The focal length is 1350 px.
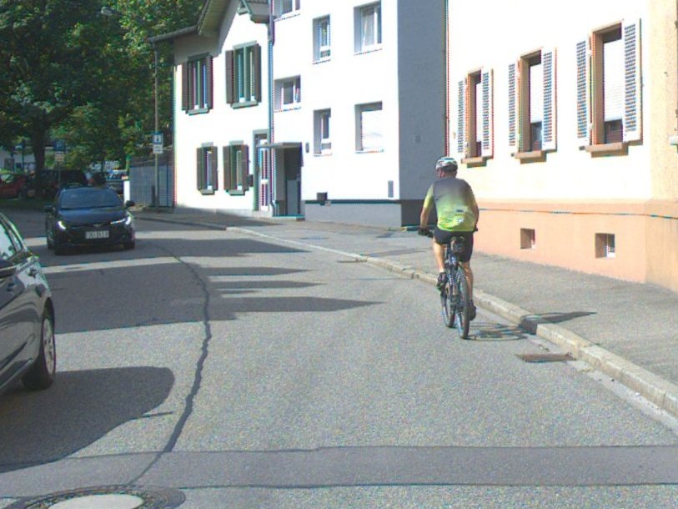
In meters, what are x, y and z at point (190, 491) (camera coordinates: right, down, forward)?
(-0.73, 1.12, 6.93)

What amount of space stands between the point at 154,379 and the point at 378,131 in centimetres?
2944

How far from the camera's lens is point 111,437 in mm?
8460

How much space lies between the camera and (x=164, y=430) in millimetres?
8550

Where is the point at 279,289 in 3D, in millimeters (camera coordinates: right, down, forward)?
(-827, 468, 19472)

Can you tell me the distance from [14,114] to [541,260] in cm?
6103

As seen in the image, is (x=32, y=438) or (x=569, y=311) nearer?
(x=32, y=438)

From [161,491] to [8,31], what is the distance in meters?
58.1

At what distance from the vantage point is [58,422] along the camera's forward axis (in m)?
9.29

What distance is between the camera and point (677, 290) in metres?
15.3

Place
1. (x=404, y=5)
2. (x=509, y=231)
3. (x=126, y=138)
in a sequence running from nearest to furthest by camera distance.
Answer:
(x=509, y=231) → (x=404, y=5) → (x=126, y=138)

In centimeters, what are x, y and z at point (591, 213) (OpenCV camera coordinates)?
(356, -55, 1880)

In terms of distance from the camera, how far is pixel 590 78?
18.8 m

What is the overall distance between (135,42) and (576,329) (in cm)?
5356

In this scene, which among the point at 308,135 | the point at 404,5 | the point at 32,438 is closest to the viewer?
the point at 32,438

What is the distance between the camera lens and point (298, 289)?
19488 mm

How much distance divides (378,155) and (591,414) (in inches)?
1207

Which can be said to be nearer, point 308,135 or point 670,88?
point 670,88

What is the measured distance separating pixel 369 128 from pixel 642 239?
23768 millimetres

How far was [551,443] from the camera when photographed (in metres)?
8.01

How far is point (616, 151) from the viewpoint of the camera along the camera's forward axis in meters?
18.0

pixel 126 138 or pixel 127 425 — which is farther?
pixel 126 138

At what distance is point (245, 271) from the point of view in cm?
2334
